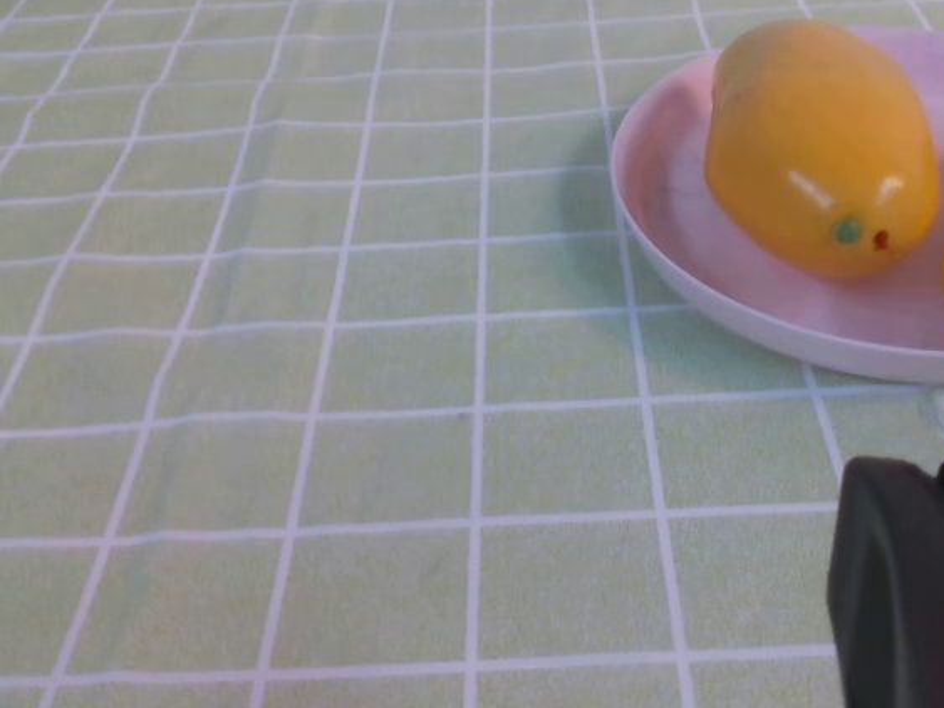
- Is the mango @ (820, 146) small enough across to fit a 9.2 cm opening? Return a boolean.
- True
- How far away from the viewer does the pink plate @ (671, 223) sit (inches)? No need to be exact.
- 14 in.
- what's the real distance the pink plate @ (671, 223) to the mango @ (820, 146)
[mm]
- 73 mm.
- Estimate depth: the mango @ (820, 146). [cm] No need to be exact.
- 29 cm.
